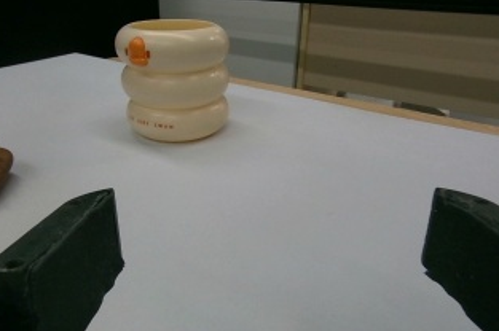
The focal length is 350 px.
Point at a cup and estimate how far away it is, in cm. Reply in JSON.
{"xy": [172, 50], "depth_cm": 28.1}
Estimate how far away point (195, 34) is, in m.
0.287
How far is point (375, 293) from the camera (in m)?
0.179
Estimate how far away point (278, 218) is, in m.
0.232
